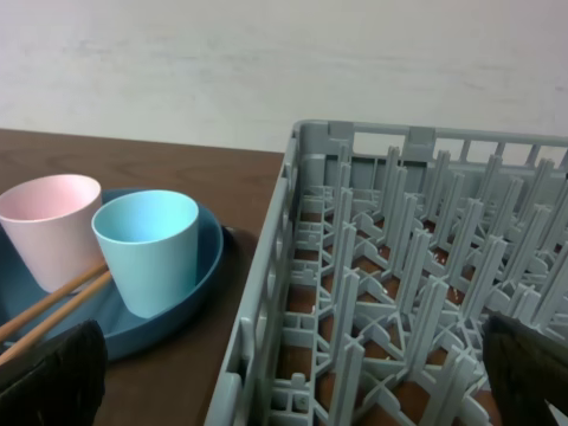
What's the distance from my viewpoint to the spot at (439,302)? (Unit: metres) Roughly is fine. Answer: 0.24 m
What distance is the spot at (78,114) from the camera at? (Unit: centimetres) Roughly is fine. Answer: 64 cm
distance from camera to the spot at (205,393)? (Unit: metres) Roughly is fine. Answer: 0.26 m
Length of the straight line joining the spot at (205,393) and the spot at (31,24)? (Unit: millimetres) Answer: 610 mm
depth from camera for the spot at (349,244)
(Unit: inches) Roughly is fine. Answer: 11 in
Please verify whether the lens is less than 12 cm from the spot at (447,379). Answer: Nope
